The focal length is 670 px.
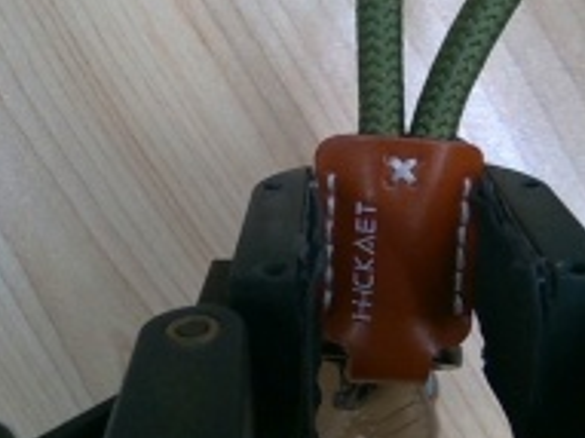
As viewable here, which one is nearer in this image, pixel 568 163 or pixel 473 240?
pixel 473 240

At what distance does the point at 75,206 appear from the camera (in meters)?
0.167

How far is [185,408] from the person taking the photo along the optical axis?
0.061 m

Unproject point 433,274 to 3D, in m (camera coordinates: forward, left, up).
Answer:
(0.085, -0.018, -0.007)

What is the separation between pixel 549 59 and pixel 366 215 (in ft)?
0.343

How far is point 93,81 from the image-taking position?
0.538 feet

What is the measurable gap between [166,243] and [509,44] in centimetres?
9.9

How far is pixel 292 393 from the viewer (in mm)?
77

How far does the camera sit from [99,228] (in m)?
0.167

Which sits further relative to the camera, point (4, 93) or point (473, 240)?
point (4, 93)

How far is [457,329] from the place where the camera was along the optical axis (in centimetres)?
8.6

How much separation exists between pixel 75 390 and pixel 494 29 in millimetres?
136

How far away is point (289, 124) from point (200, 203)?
30 millimetres

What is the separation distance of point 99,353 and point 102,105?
61 mm

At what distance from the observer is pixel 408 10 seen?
162mm

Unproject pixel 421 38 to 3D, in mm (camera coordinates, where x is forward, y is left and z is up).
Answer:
(162, -32, 45)

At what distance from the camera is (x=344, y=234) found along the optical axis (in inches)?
3.38

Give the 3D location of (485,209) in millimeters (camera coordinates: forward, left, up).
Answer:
(85, -25, 1)

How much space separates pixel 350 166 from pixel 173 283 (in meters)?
0.094

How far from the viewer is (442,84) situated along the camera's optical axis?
0.281 feet

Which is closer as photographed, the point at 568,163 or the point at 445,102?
the point at 445,102
